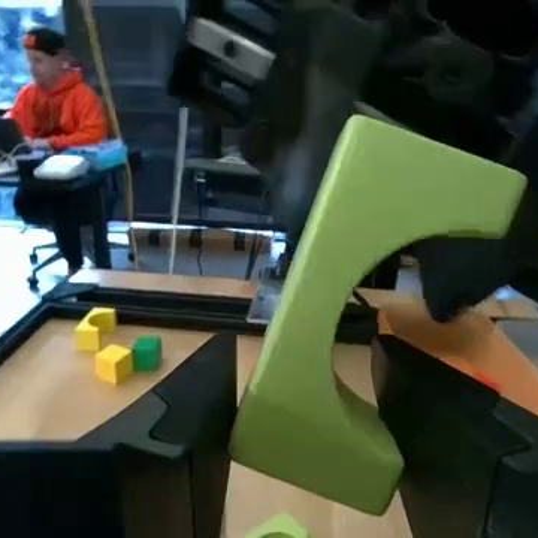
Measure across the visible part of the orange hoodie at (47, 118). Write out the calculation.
Physical size ~ 40.2 cm
Edges: (20, 128), (99, 101)
Size in the image = sqrt((99 - 20)**2 + (128 - 101)**2) = 83 px
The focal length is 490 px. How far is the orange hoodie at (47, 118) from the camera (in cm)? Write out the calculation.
Depth = focal length * physical size / size in the image = 490 * 40.2 / 83 = 237.3 cm
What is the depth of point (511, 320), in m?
0.59
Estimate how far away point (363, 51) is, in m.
0.14
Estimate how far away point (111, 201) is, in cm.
246.7
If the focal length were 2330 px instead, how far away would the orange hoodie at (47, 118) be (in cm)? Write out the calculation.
Depth = focal length * physical size / size in the image = 2330 * 40.2 / 83 = 1128.5 cm
